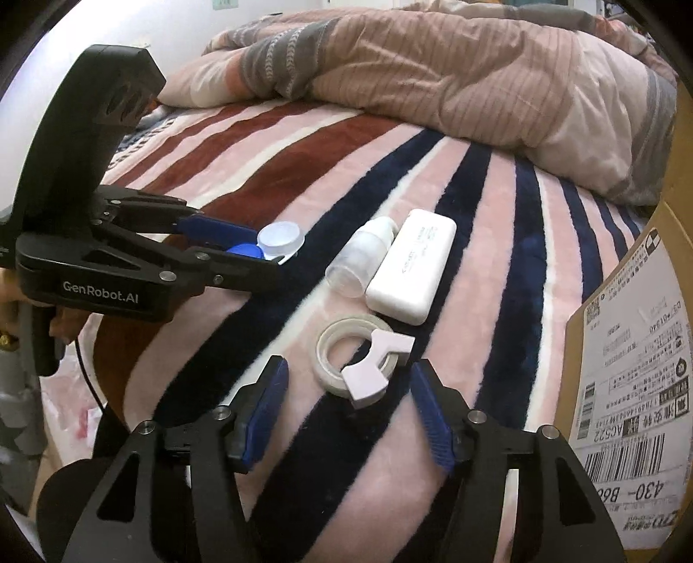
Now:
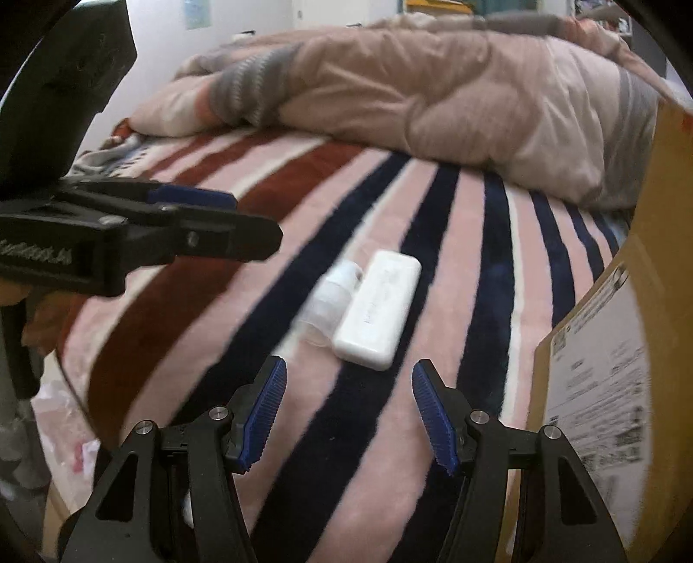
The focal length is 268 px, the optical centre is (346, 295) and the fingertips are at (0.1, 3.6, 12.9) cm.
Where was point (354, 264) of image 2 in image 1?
[390, 220]
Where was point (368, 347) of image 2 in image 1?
[404, 298]
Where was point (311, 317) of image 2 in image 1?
[347, 264]
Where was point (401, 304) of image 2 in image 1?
[438, 260]
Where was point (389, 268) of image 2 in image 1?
[425, 225]
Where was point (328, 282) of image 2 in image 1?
[364, 232]
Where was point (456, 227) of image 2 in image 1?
[489, 199]
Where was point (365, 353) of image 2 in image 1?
[401, 304]
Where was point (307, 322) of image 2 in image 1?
[343, 268]
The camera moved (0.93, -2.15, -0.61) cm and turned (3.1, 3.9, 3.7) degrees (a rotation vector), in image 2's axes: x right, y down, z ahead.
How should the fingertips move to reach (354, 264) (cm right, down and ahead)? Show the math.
Same point in image 1: (390, 220)
Lens distortion: too large to triangulate
Depth by eye ≈ 18.3 cm
Right of the camera = (x - centre x) * depth / focal length = (354 - 346) * 18.3 / 268 = 0.5 cm
Down from the camera = (y - centre y) * depth / focal length = (264 - 295) * 18.3 / 268 = -2.1 cm
From the fingertips = (right, down, depth) - fingertips = (0.5, -2.1, 18.3) - (0.1, 3.6, 12.9) = (0.4, -5.7, 5.4) cm
Between the fingers? no
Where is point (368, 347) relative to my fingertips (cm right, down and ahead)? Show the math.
Same point in image 1: (404, 298)
Lens distortion: small
With the camera's turn undone = (404, 298) rotated by (-3.1, -3.9, -3.7) degrees = (386, 309)
Disparity in y = 309 - 347 = -38 px
Pixels from centre = 309 - 295 = 14 px
Depth = (focal length * move down - pixels from centre * move ahead) / disparity = (268 * (-2.15) - 14 * (-0.61)) / (-38) = (-576.2 - (-8.54)) / (-38) = -567.66 / (-38) = 14.9 cm
Right of the camera = (x - centre x) * depth / focal length = (368 - 346) * 14.9 / 268 = 1.2 cm
Down from the camera = (y - centre y) * depth / focal length = (347 - 295) * 14.9 / 268 = 2.9 cm
From the fingertips = (right, down, depth) - fingertips = (1.2, 2.9, 14.9) - (0.1, 3.6, 12.9) = (1.1, -0.7, 2.0) cm
Between the fingers? no
